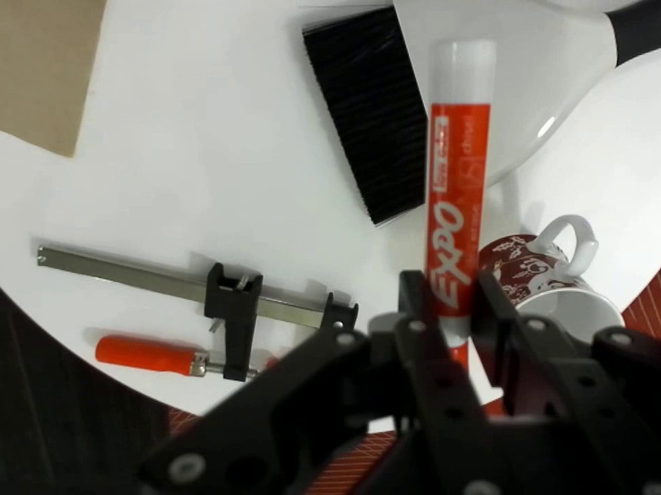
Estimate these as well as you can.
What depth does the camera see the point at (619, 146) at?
36.8 centimeters
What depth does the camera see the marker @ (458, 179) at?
14.3 centimeters
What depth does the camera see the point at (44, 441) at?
146.2 centimeters
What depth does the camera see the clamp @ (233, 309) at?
41.0 centimeters
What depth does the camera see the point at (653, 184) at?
37.9 centimeters
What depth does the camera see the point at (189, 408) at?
48.2 centimeters
